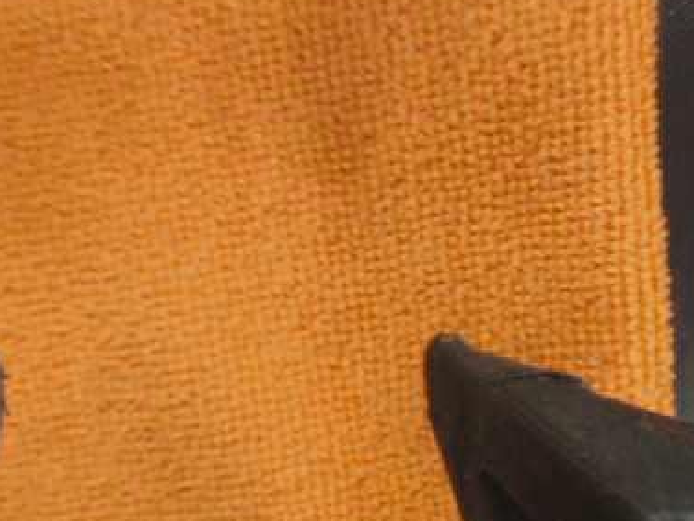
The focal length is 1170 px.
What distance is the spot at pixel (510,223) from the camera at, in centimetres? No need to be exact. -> approximately 18 cm
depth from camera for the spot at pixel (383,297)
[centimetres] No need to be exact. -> approximately 19 cm
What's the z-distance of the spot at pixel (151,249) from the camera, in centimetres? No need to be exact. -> approximately 19 cm
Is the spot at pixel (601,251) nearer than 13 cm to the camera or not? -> nope
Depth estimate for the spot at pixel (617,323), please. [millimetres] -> approximately 186 mm
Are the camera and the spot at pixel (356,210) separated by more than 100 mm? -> yep
